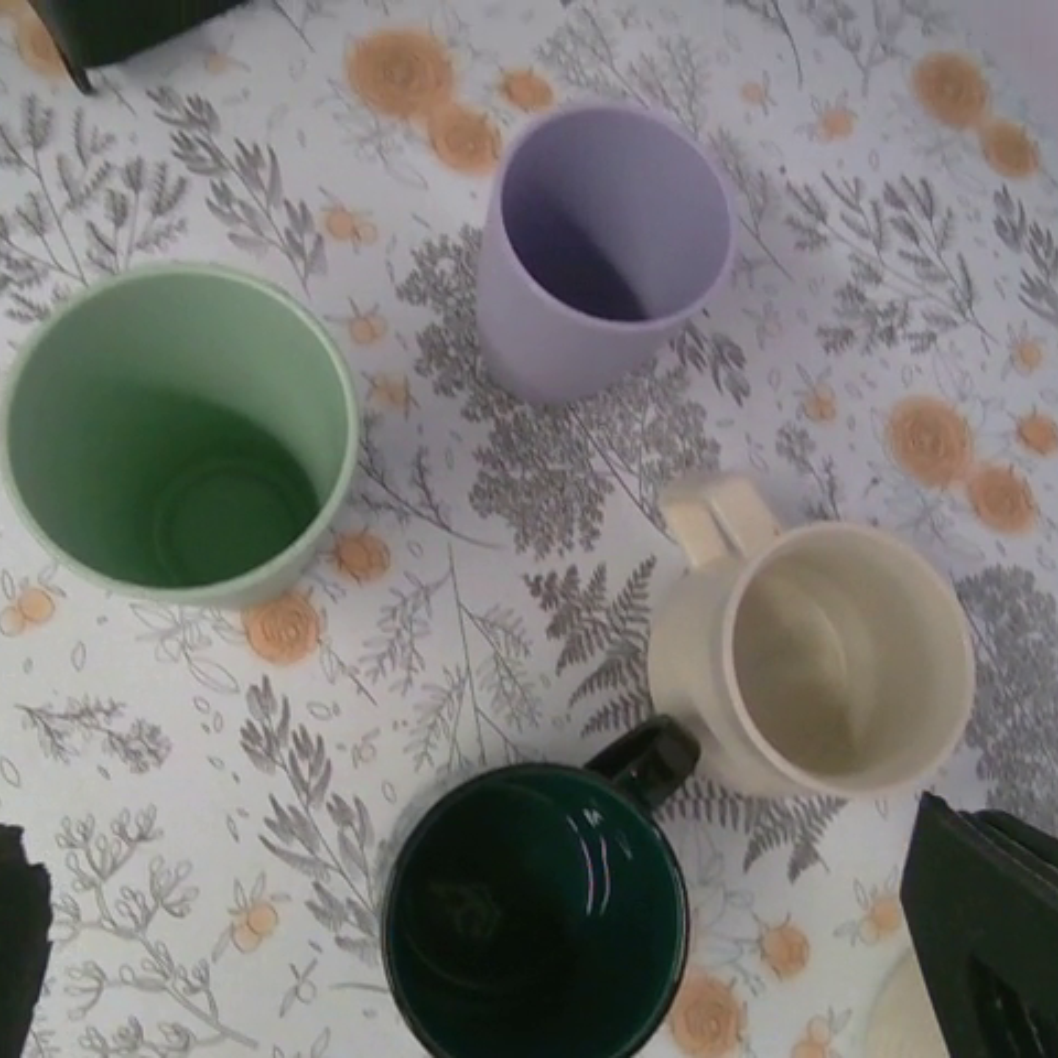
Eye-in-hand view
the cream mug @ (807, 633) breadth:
4.1 in
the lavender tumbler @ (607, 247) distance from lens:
14.1 in
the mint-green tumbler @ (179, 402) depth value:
12.2 in
